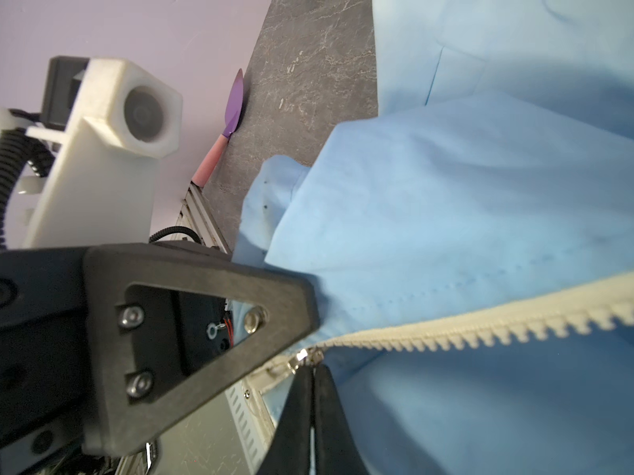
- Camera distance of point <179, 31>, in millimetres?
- Depth: 445 millimetres.
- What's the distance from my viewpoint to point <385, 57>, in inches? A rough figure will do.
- The camera is 8 inches from point <385, 57>.
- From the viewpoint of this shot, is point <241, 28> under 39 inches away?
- Yes
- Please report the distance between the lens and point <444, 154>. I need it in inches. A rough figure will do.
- Its depth is about 3 inches.
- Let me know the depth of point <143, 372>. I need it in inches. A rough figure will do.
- It's roughly 3 inches from the lens.
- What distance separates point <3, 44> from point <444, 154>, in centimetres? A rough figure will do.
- approx 60 centimetres
